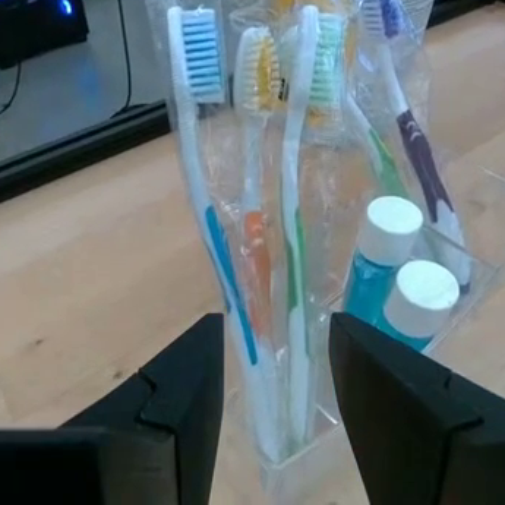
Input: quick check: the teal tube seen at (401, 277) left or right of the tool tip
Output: right
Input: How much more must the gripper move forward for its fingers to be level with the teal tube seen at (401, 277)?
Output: about 2.4 inches
